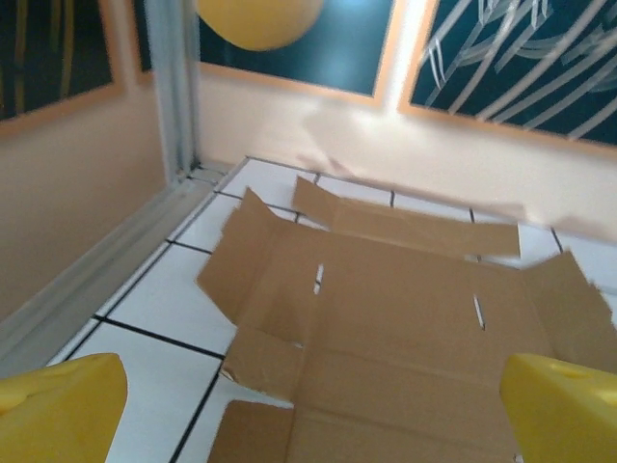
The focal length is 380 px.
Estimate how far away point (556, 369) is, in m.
0.079
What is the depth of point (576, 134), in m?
0.404
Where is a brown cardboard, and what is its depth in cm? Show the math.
Position in the image: (354, 217)
Opposite edges: (293, 199), (518, 249)
Size in pixels = √((518 - 293)² + (249 - 199)²) = 230 px
Physical size ≈ 23.8 cm
Depth = focal length · physical size / size in pixels = 380 · 23.8 / 230 = 39.3 cm
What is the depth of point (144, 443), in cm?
22.0
